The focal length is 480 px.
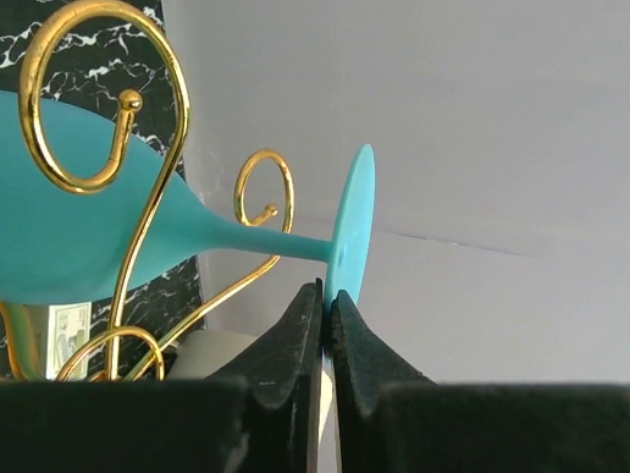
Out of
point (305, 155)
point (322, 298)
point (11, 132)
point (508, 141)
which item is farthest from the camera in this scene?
point (305, 155)

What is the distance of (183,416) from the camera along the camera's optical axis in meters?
0.033

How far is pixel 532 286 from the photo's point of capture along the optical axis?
63.6cm

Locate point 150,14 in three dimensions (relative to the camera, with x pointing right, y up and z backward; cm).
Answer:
(-20.5, 27.8, -60.3)

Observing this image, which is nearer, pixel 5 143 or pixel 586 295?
pixel 5 143

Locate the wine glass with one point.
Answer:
(61,230)

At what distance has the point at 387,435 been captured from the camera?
0.033m

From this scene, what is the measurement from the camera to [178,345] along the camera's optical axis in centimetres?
71.2

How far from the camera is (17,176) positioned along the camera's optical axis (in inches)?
5.95

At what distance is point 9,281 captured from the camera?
154mm

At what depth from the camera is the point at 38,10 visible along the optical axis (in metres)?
0.462

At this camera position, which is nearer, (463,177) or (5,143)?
(5,143)

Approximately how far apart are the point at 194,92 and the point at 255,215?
0.197 meters

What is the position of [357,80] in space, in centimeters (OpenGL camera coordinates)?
(5.3, 19.7, -60.2)

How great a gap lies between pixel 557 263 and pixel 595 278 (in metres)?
0.050

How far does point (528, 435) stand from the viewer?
31 millimetres

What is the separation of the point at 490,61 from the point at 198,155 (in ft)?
1.394

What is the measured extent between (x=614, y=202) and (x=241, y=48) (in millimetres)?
508
